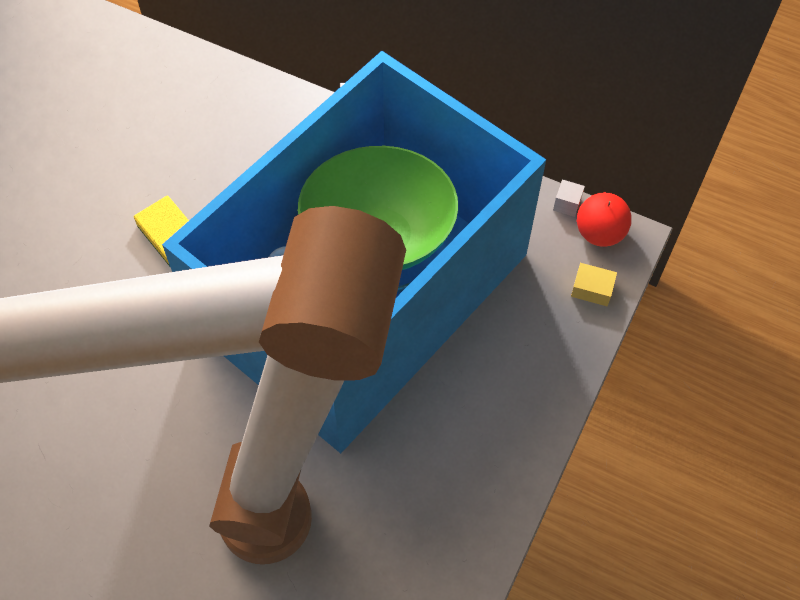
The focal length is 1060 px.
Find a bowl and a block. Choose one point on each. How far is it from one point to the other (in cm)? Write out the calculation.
Bowl: pixel (389, 194), depth ~ 136.6 cm
Block: pixel (568, 198), depth ~ 145.6 cm
Offset across the image ~ 24.6 cm
Depth offset = 145.6 - 136.6 = 9.0 cm
Distance = sqrt(offset across the image**2 + depth offset**2) = sqrt(24.6**2 + 9.0**2) = 26.2 cm
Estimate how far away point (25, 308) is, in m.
0.78
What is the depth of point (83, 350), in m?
0.76
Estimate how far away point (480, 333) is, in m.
1.39
